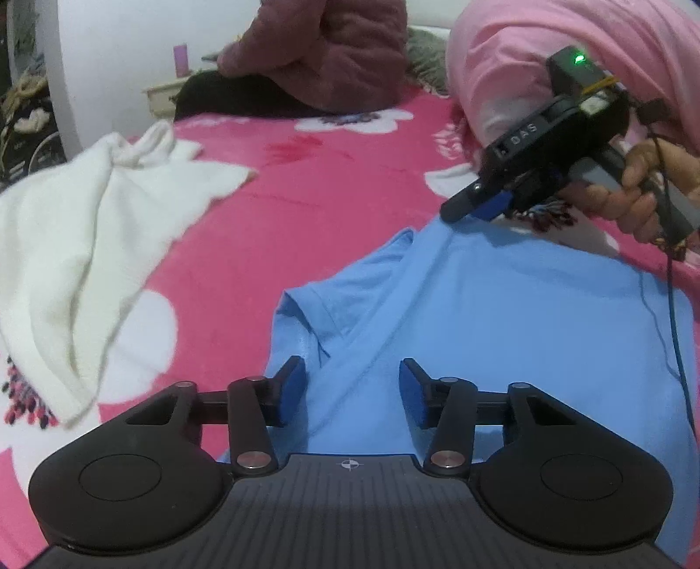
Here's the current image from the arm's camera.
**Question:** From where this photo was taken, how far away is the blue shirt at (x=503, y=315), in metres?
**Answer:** Maybe 0.175 m.

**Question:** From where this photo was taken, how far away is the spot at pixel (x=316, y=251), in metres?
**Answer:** Maybe 0.249 m.

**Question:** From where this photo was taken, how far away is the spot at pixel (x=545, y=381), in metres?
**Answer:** Maybe 0.147 m.

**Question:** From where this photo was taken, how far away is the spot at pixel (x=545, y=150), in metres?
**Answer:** Maybe 0.173 m.

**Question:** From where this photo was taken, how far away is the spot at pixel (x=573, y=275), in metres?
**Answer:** Maybe 0.206 m.

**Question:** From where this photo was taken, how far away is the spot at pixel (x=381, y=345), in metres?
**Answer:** Maybe 0.160 m.

